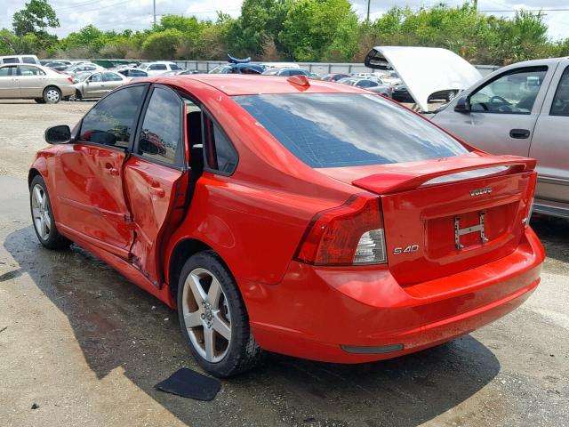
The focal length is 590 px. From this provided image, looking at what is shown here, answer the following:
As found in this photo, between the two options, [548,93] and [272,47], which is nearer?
[548,93]

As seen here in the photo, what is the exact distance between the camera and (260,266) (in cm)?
277

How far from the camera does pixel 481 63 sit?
47.9 metres

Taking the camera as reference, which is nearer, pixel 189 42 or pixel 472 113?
pixel 472 113

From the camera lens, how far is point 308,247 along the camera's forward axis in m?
2.58

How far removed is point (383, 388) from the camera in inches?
124

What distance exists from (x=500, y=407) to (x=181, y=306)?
5.92 feet

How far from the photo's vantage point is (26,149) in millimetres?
12078

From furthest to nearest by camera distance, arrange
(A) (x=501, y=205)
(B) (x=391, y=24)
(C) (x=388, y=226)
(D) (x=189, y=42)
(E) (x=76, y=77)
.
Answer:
1. (D) (x=189, y=42)
2. (B) (x=391, y=24)
3. (E) (x=76, y=77)
4. (A) (x=501, y=205)
5. (C) (x=388, y=226)

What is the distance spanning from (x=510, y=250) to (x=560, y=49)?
47.1 m

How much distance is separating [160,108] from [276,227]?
1.53m

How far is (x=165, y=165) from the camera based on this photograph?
3539 mm

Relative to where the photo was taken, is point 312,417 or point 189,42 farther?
point 189,42

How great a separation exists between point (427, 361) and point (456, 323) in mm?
775

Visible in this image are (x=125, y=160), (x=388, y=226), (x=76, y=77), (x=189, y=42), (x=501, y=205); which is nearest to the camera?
(x=388, y=226)

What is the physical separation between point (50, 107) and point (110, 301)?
64.6 feet

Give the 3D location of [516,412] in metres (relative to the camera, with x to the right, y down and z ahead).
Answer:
(1.16, 0.99, 2.96)

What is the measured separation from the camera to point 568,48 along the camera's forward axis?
4350 cm

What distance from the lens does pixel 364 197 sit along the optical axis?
257cm

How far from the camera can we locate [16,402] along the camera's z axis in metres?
3.02

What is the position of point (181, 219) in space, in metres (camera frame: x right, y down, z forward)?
(-0.58, 0.03, 3.35)

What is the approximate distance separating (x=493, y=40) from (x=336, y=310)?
167 ft

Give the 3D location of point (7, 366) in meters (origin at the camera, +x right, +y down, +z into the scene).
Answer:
(-1.59, 0.88, 3.40)
